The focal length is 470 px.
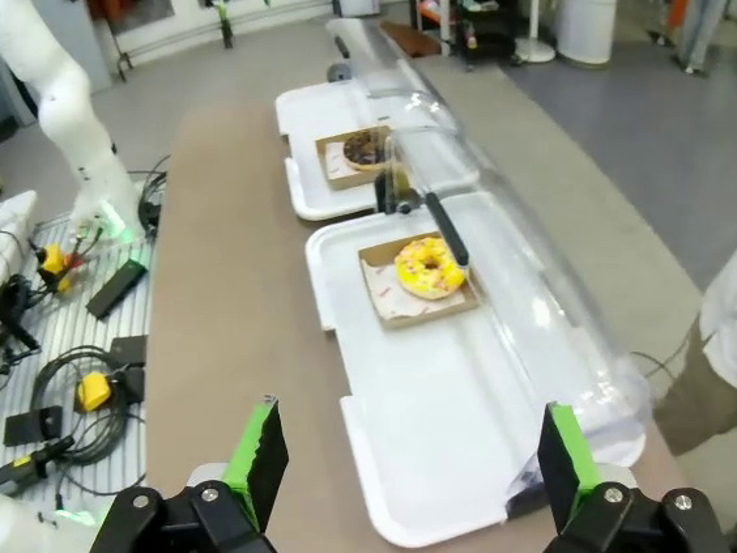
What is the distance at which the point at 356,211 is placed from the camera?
2.390ft

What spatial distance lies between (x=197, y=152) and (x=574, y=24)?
2914mm

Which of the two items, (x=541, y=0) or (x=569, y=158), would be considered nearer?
(x=569, y=158)

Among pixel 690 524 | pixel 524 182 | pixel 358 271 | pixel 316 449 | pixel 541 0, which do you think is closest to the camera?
pixel 690 524

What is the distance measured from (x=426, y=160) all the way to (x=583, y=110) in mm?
2503

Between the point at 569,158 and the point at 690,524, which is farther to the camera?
the point at 569,158

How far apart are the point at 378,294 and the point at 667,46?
13.914 feet

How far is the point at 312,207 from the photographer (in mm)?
756

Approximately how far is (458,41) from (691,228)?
1980 mm

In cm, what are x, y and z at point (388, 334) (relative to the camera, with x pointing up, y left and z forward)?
(-7.1, -2.5, 58.5)

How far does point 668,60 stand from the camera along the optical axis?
3034mm

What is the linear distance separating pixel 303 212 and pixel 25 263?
0.856 meters

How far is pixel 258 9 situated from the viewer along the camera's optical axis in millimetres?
3704

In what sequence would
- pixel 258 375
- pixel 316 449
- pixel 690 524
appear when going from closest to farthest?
pixel 690 524 < pixel 316 449 < pixel 258 375

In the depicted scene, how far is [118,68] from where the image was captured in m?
3.618

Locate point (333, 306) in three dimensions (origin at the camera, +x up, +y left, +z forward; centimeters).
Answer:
(-3.9, 4.5, 62.0)

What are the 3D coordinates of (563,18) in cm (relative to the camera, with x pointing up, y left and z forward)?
(180.4, -134.7, 277.6)

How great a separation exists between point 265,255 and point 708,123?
306.6cm

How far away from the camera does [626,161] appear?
2.174 m

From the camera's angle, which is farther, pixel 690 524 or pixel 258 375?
pixel 258 375

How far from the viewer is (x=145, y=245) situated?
983mm

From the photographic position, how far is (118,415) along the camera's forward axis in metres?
0.699

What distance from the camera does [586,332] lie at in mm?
366
